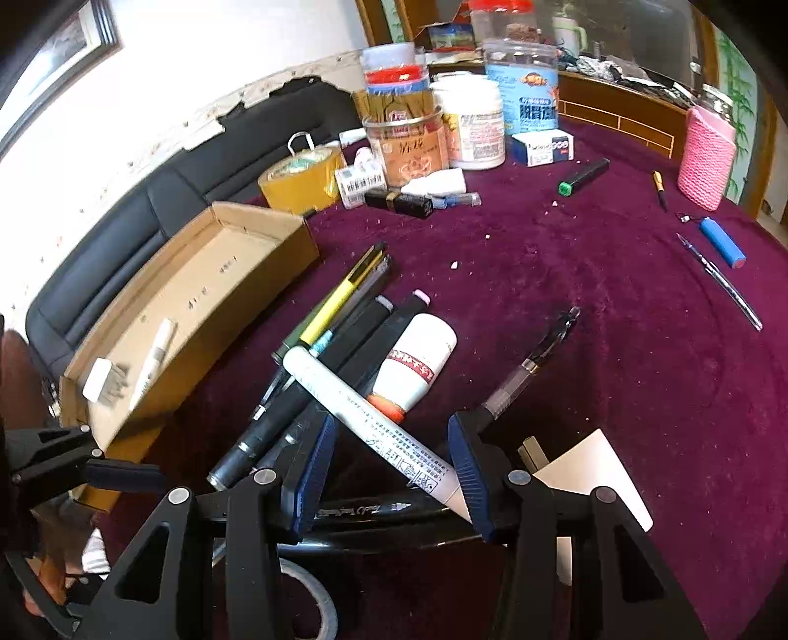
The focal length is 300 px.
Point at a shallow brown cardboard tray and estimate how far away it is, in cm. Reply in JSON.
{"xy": [231, 261], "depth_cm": 27.2}
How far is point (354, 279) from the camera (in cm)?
19.3
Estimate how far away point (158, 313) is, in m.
0.257
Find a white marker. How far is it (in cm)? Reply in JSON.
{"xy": [392, 443], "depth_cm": 11.9}
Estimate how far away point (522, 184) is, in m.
0.269
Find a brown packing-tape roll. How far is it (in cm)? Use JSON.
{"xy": [302, 183], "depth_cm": 28.8}
